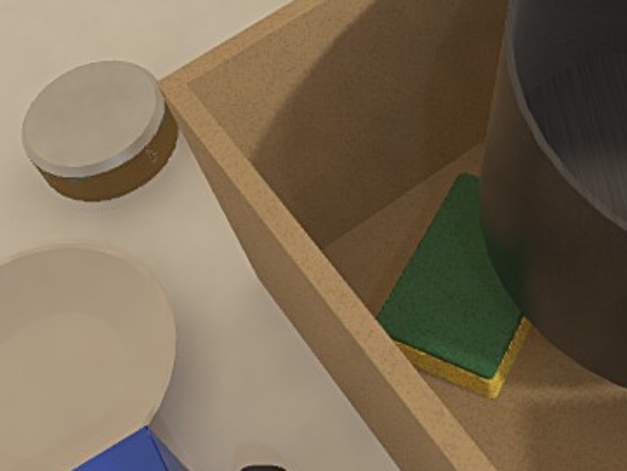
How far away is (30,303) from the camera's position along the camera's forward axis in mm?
592

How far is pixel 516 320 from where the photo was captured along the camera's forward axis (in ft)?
1.634

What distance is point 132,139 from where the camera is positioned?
60.4 cm

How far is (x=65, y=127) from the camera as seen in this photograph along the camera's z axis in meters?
0.619

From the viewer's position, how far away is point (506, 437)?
501 millimetres

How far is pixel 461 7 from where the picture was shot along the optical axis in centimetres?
49.7

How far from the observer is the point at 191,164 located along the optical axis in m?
0.631

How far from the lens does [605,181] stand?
1.592 feet

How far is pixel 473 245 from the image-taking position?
524 millimetres
